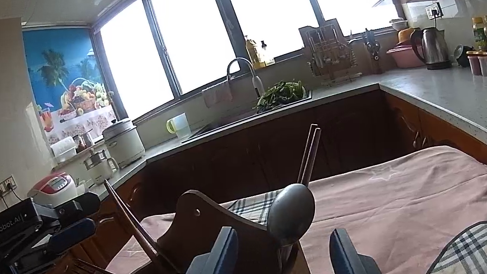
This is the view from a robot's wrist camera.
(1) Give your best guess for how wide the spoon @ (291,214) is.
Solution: The spoon @ (291,214): about 2.6 centimeters.
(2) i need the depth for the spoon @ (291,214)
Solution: 13.5 centimeters from the camera.
